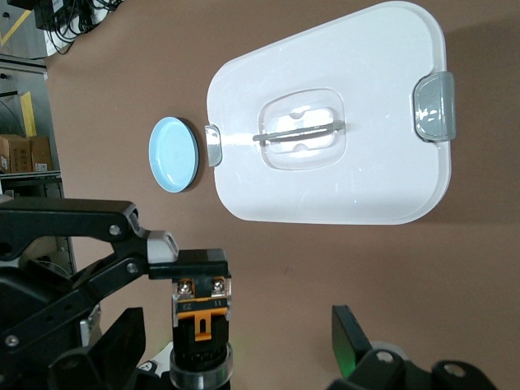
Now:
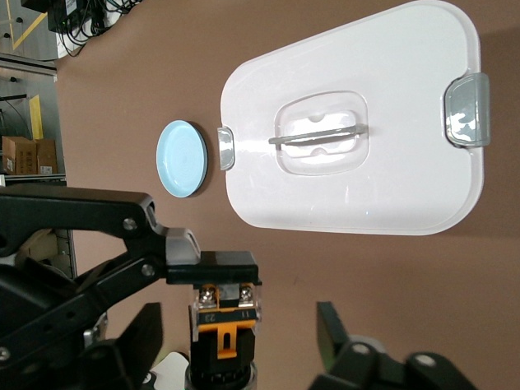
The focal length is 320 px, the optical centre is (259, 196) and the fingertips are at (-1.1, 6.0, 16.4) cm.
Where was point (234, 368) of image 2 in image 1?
[210, 348]
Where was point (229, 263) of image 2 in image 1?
[202, 260]
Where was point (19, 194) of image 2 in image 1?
[20, 208]
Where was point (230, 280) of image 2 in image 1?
[203, 275]
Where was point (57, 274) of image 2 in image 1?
[55, 273]
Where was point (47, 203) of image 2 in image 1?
[44, 215]
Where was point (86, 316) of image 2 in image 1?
[82, 308]
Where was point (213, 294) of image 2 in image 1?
[190, 287]
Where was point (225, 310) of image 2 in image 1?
[200, 300]
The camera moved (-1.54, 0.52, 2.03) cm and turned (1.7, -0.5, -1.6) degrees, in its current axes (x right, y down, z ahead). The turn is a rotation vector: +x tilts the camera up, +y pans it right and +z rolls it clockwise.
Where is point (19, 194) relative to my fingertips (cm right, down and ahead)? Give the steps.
In image 1: (20, 208)
Lens distortion: too large to triangulate
Depth by eye: about 16.7 cm
Right of the camera: about -12.7 cm
Down from the camera: about -0.1 cm
From the fingertips = (right, down, depth) - fingertips = (-12.7, -0.1, 16.7) - (-1.1, 6.0, 16.4) = (-11.6, -6.1, 0.3) cm
Would the fingertips close on that exact spot? no
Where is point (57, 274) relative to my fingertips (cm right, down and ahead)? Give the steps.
In image 1: (55, 273)
Lens distortion: small
With the camera's turn undone = (55, 273) rotated by (-1.7, 0.5, 1.6) degrees = (55, 277)
Disparity in y = 277 - 274 = 3 px, too small to triangulate
Depth by eye: about 19.8 cm
Right of the camera: about -12.7 cm
Down from the camera: about 4.9 cm
From the fingertips = (right, down, depth) - fingertips = (-12.7, 4.9, 19.8) - (-1.1, 6.0, 16.4) = (-11.6, -1.1, 3.4) cm
Would the fingertips close on that exact spot? no
